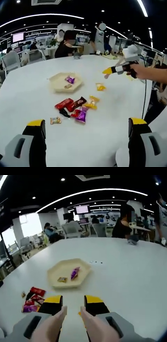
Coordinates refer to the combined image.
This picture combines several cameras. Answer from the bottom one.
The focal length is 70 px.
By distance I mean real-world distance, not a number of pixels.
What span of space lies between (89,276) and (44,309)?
28.1 centimetres

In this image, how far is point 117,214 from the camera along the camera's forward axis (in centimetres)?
464.5

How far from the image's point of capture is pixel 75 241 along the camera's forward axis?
0.885m

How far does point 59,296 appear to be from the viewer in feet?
0.295

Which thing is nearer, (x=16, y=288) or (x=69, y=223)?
(x=16, y=288)

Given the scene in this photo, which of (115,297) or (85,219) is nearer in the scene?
(115,297)

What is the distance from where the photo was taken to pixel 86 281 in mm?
301

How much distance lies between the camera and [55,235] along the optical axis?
93.75 inches

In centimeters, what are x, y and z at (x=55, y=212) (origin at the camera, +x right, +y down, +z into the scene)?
(-250.1, -447.5, 572.2)

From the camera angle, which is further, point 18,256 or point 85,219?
point 85,219

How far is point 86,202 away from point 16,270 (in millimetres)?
6239

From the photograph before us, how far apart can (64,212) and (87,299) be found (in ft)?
21.522

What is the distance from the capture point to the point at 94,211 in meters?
5.496

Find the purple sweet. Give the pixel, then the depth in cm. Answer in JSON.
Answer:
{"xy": [74, 273], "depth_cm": 31.7}

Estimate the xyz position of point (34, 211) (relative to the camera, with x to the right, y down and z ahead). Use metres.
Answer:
(-3.470, -3.629, 3.784)

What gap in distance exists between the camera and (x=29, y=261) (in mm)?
577

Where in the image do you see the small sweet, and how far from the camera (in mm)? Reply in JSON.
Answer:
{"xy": [62, 279], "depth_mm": 310}

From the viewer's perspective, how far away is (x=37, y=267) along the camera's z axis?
0.455 m

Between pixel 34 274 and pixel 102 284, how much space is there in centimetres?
40.2
